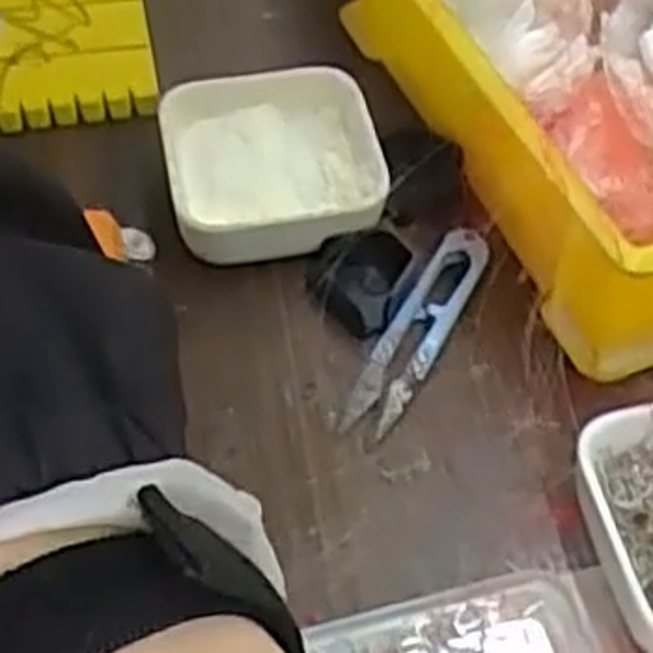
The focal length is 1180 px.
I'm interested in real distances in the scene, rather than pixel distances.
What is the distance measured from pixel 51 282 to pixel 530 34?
0.887 ft

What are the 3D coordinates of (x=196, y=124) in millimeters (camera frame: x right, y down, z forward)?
(-53, -84, 488)

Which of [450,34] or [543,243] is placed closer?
[543,243]

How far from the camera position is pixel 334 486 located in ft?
1.329

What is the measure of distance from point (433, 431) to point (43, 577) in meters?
0.235

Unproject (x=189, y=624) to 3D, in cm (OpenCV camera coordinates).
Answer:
(-2.2, 4.8, 19.7)

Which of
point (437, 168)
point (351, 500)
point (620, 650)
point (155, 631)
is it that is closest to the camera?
point (155, 631)

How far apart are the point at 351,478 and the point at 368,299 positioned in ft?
0.246

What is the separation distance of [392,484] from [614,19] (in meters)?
0.223

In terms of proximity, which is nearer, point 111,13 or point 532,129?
point 532,129

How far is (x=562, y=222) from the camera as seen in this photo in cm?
38.5

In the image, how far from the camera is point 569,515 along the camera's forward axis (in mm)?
391

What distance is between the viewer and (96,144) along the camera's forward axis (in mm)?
506

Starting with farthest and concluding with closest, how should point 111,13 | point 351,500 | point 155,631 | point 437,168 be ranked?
point 111,13
point 437,168
point 351,500
point 155,631

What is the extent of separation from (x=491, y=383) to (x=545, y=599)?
0.087 m

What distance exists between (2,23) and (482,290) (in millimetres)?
258

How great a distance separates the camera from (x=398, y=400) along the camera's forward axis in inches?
16.75

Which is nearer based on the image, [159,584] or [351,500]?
[159,584]

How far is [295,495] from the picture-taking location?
402 mm

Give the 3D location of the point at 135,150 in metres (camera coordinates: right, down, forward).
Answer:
(-0.079, -0.073, 0.494)

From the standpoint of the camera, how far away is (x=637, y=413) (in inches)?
15.26

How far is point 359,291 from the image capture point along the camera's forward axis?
450 mm

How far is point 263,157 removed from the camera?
488mm
